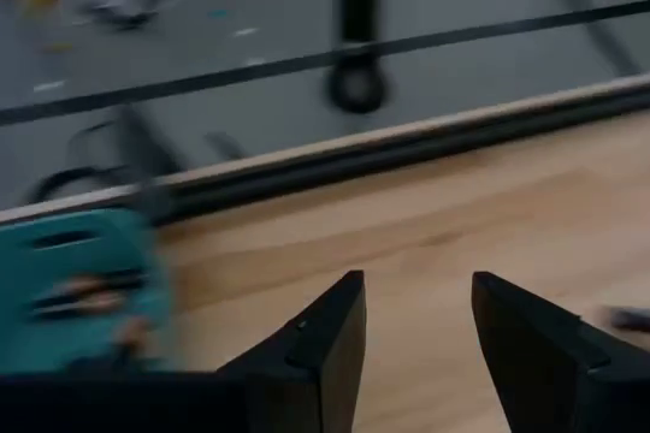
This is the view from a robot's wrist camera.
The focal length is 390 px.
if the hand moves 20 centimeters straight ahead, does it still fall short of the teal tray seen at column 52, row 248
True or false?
False
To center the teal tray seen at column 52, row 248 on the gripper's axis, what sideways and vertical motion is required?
Left: 20.1 centimeters, down: 3.6 centimeters
